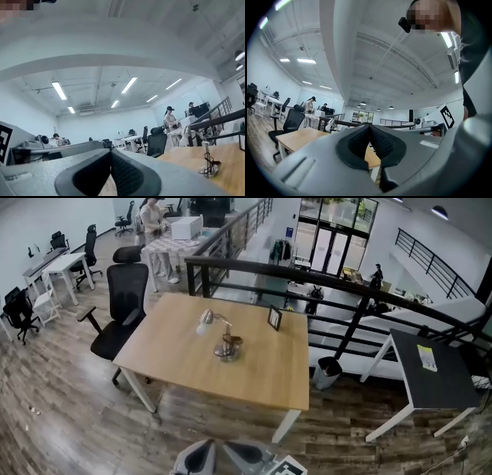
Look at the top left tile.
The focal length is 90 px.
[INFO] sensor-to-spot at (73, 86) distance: 3.27 m.
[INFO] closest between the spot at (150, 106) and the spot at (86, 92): The spot at (86, 92).
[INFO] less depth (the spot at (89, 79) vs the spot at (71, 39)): The spot at (71, 39).
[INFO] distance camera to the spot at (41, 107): 3.26 m.
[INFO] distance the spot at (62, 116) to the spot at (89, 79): 3.56 m.
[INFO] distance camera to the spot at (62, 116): 4.79 m.
